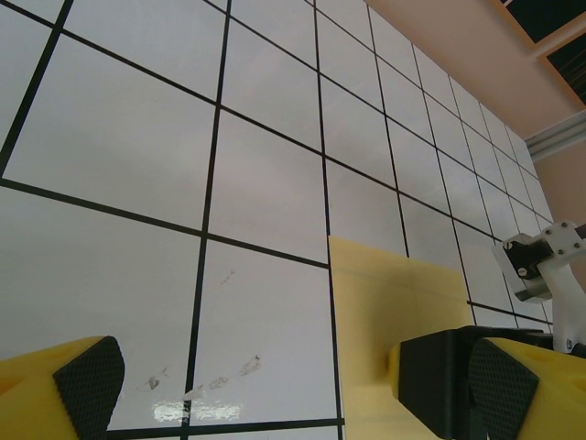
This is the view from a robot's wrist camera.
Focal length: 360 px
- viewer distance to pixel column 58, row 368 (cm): 7.2
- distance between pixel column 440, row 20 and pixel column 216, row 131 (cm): 46.6
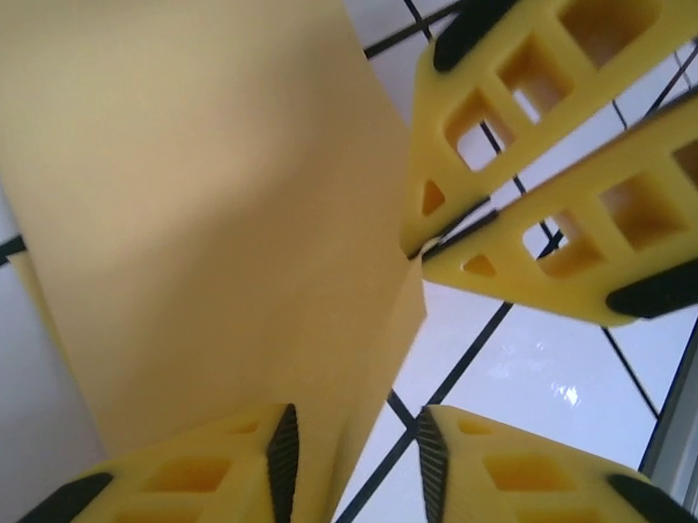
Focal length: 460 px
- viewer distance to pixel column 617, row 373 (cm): 19.5
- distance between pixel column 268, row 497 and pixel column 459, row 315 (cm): 9.4
